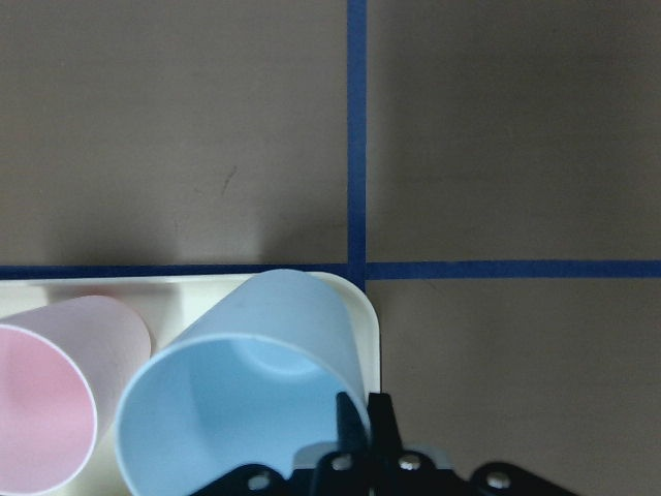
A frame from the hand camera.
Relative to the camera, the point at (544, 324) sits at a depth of 27.1 centimetres.
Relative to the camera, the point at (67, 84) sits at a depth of 25.2 centimetres.
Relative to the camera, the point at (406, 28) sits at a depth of 24.3 centimetres.
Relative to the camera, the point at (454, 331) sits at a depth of 27.3 centimetres.
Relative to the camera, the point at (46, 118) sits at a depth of 25.6 centimetres.
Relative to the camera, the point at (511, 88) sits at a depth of 24.7 centimetres.
